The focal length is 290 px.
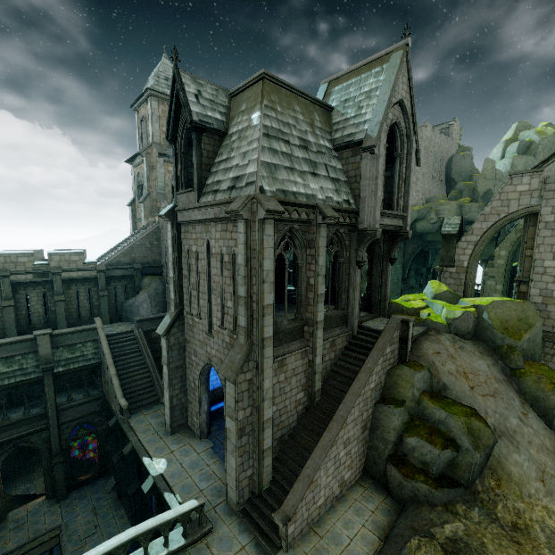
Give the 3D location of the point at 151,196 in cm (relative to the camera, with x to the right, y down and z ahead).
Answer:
(-1322, -845, 3009)

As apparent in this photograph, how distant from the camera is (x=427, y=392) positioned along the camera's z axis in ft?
43.9

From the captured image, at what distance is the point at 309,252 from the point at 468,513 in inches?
466

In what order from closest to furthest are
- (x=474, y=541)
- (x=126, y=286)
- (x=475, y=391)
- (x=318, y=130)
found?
(x=474, y=541) < (x=475, y=391) < (x=318, y=130) < (x=126, y=286)

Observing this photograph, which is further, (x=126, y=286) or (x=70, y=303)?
(x=126, y=286)

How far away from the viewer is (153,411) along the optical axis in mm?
18656

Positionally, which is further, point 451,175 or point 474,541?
point 451,175

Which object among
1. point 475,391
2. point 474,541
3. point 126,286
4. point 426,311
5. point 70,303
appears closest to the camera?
point 474,541

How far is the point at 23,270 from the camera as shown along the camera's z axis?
66.5ft

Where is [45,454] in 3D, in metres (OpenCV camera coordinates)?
(-15.23, 11.62, 18.71)

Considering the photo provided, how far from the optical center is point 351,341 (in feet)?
51.6

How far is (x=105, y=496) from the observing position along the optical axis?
19.4 m

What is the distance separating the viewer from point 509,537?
9819 millimetres

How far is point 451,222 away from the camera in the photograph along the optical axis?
64.1ft

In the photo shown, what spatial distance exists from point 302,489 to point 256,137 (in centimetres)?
1378

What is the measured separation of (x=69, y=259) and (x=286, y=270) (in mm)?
18963

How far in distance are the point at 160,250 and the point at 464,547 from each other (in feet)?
88.9

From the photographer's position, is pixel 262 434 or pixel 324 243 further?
pixel 324 243

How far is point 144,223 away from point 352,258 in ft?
75.1

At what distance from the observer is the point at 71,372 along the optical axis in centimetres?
1947

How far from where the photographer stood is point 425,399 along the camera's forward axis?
42.7ft

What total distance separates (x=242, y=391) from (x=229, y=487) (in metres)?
4.44

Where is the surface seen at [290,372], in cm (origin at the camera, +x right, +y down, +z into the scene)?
(59, 430, 1285)
